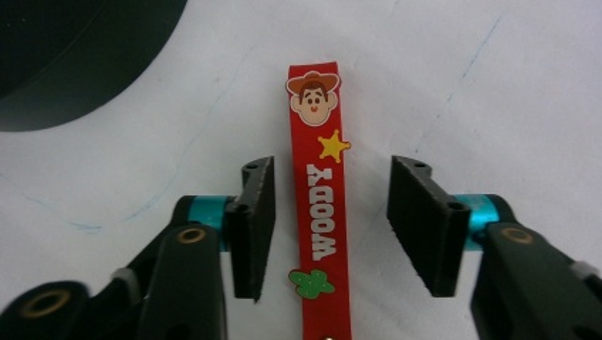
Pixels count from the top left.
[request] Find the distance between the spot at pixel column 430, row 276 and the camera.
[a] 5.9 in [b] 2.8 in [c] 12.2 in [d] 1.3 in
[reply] b
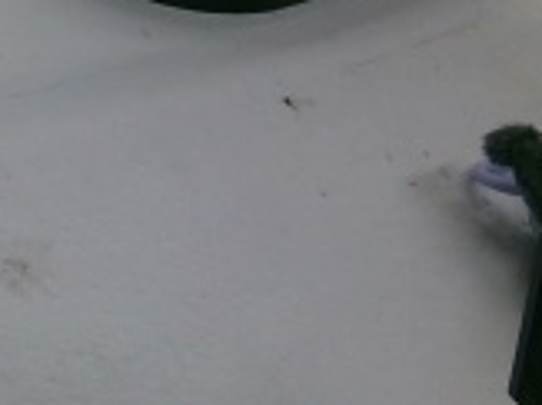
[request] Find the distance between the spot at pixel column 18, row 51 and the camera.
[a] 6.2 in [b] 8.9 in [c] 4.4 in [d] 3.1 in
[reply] b
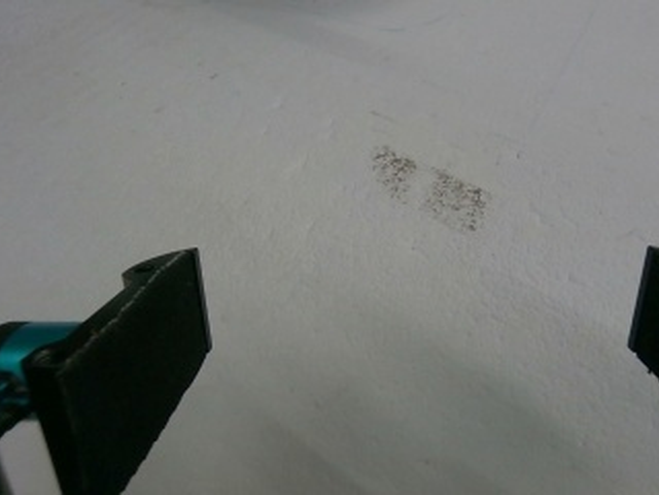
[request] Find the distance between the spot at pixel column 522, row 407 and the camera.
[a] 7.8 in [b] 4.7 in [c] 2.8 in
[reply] b
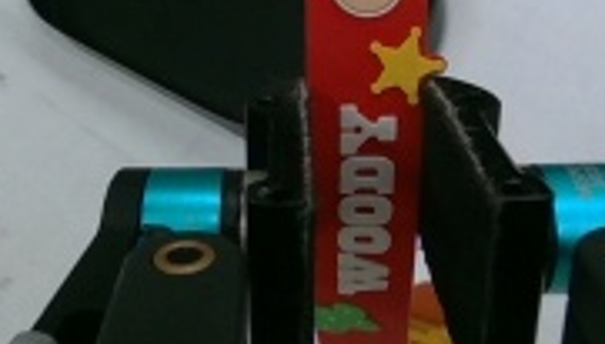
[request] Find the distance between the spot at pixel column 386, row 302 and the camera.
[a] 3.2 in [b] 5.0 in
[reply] b
